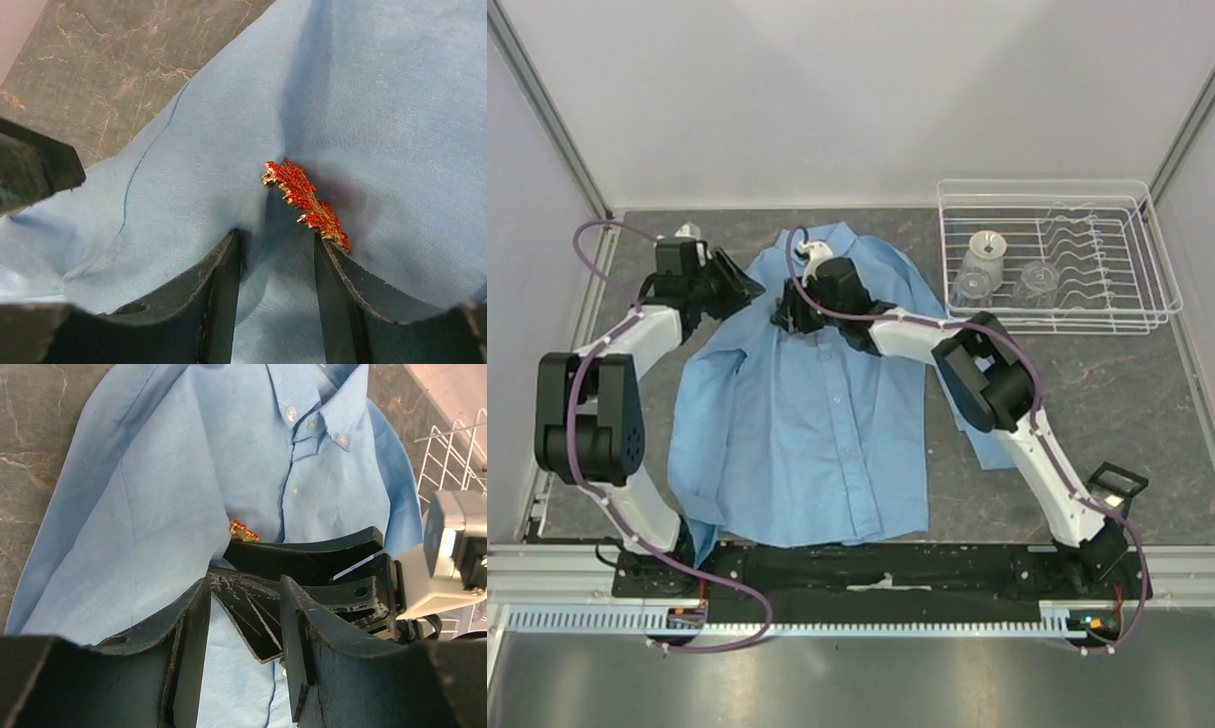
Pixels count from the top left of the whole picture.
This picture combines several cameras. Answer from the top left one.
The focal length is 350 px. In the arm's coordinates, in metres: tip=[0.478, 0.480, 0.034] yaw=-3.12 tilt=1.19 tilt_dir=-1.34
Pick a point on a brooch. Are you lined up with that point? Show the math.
Brooch: at (305, 201)
Going straight down, the gripper lands at: (281, 242)
Gap right in the picture: about 0.017 m
Gap up in the picture: about 0.014 m
Picture right, in the arm's axes = (cos(yaw), sin(yaw)) = (cos(-3.12), sin(-3.12)) = (-1.000, -0.022)
Picture up, in the arm's axes = (-sin(yaw), cos(yaw)) = (0.022, -1.000)
Move = gap right * picture right + gap up * picture up = 0.017 * (-1.000, -0.022) + 0.014 * (0.022, -1.000) = (-0.017, -0.014) m
Goal = tip + move = (0.478, 0.480) + (-0.017, -0.014) = (0.461, 0.466) m
Distance to move = sqrt((-0.017)^2 + (-0.014)^2) = 0.022 m
Lined up (within 0.02 m)? 0.022 >= 0.02, so no
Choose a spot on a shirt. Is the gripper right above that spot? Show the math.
Shirt: at (426, 96)
Going straight down, the gripper lands at: (281, 242)
Gap right in the picture: about 0.065 m
Gap up in the picture: about 0.054 m
Picture right, in the arm's axes = (cos(yaw), sin(yaw)) = (cos(-3.12), sin(-3.12)) = (-1.000, -0.022)
Picture up, in the arm's axes = (-sin(yaw), cos(yaw)) = (0.022, -1.000)
Move = gap right * picture right + gap up * picture up = 0.065 * (-1.000, -0.022) + 0.054 * (0.022, -1.000) = (-0.064, -0.055) m
Goal = tip + move = (0.478, 0.480) + (-0.064, -0.055) = (0.414, 0.425) m
Distance to move = sqrt((-0.064)^2 + (-0.055)^2) = 0.084 m
Lined up (within 0.02 m)? 0.084 >= 0.02, so no
